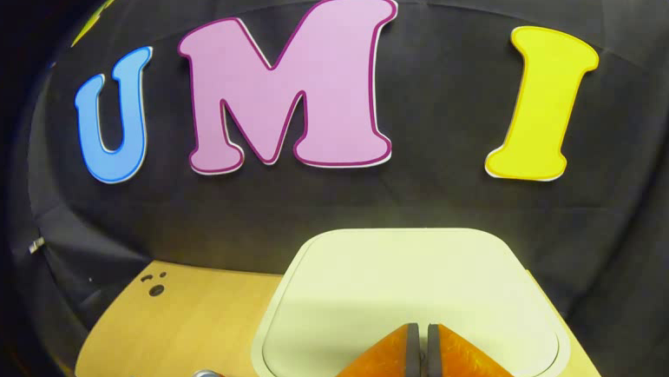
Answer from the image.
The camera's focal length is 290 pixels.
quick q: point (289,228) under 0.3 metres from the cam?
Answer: no
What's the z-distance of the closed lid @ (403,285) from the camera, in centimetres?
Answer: 20 centimetres
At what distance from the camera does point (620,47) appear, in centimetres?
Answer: 23 centimetres
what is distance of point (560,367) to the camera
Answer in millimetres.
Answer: 85 millimetres
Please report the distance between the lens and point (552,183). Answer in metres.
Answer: 0.39 metres
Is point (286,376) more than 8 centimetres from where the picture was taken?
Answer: yes
